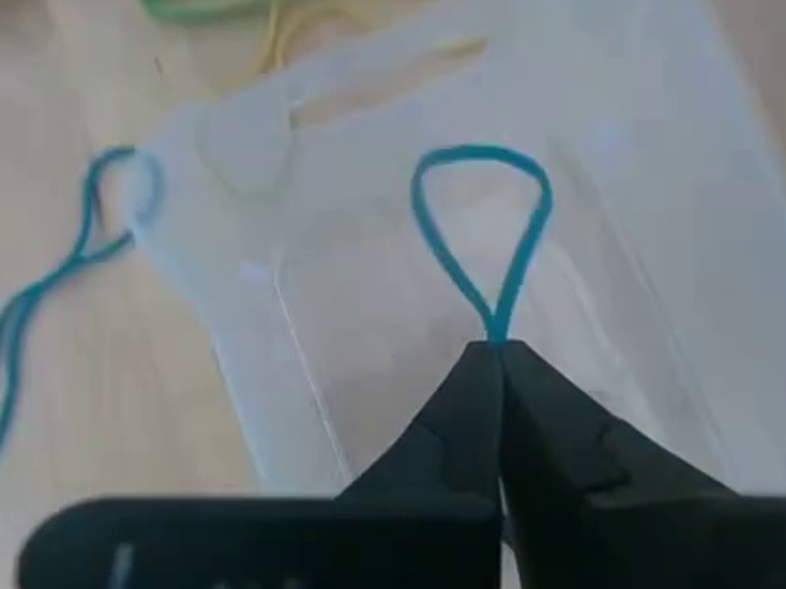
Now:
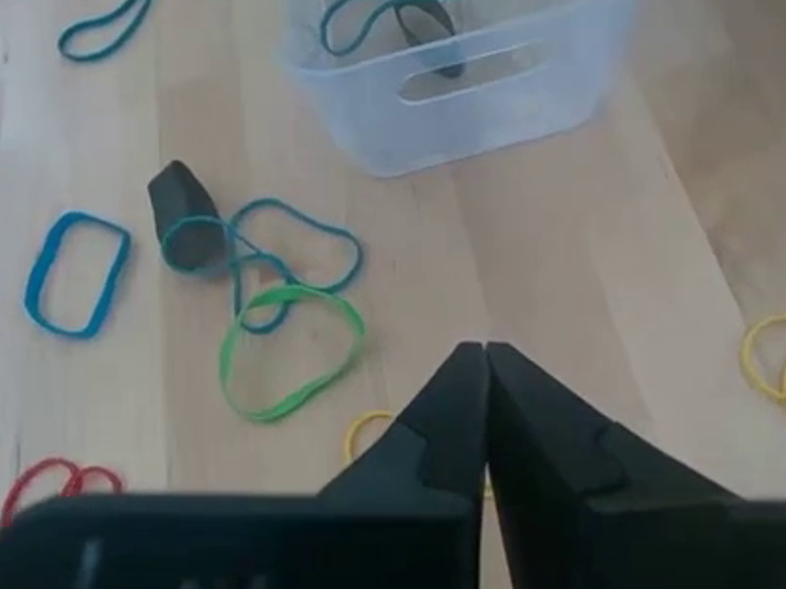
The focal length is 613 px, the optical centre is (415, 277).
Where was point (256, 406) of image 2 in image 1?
out of view
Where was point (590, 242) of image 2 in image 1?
out of view
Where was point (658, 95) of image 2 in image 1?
out of view
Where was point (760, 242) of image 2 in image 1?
out of view
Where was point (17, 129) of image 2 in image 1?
out of view
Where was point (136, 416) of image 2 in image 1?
out of view
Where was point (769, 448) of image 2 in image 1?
out of view
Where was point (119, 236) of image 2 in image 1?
out of view
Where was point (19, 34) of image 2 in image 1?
out of view
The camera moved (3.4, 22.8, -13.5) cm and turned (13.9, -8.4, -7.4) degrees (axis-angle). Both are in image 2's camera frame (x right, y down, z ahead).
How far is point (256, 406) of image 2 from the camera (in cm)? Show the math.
Match in image 1: out of view, so can't triangulate
Depth ~ 24.8 cm
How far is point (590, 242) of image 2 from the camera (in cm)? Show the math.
Match in image 1: out of view, so can't triangulate
Depth ~ 25.3 cm
